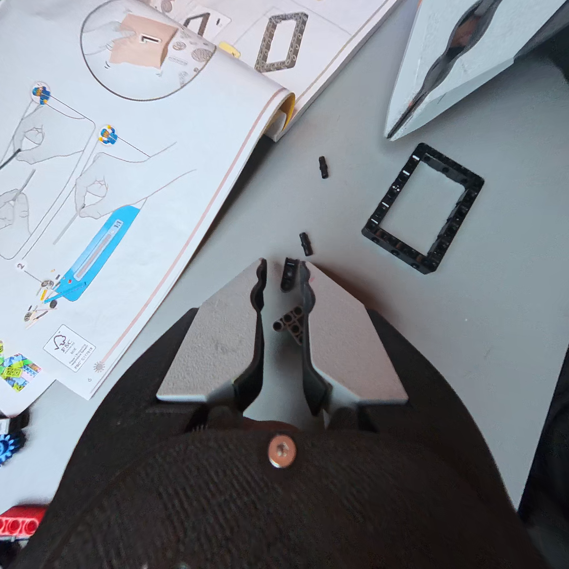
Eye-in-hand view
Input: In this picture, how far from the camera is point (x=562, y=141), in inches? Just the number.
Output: 7.8
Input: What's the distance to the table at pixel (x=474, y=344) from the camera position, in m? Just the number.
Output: 0.160
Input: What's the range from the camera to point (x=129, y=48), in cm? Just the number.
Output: 14.9
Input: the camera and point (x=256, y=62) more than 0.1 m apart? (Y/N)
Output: Y
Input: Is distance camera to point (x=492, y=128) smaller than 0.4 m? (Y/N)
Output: Y
